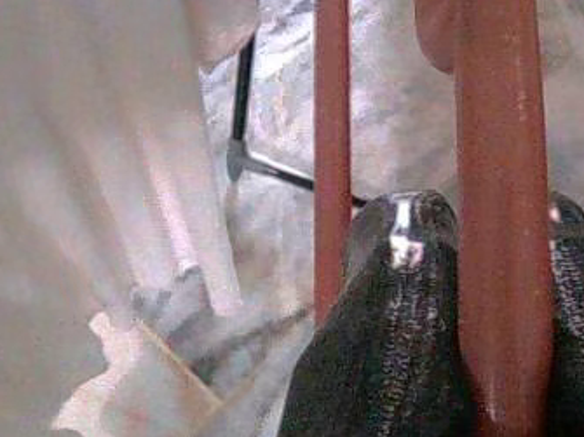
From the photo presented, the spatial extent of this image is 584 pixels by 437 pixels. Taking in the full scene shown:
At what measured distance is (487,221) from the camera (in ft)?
0.205

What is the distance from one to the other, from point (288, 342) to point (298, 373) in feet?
2.834

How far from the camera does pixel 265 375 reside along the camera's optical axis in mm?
898

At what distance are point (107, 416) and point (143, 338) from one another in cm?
9.9

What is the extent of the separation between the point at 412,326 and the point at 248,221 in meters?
0.943

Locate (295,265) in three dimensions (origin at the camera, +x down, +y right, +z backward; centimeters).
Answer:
(6.5, 0.8, -97.5)

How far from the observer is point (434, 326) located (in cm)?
6.3

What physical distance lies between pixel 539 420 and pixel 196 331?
2.938 ft

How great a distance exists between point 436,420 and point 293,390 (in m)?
0.015

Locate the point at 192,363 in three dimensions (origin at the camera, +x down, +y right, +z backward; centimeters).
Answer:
(18.1, -12.1, -91.5)

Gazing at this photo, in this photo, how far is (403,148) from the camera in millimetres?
1219

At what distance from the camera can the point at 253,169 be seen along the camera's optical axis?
3.452 feet

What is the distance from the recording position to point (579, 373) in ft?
0.192

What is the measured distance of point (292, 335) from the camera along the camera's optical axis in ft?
3.041

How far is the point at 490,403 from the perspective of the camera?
0.202 feet

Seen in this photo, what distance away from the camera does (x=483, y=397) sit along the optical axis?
62mm

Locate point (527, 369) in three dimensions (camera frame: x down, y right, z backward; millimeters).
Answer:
(14, 21, -61)
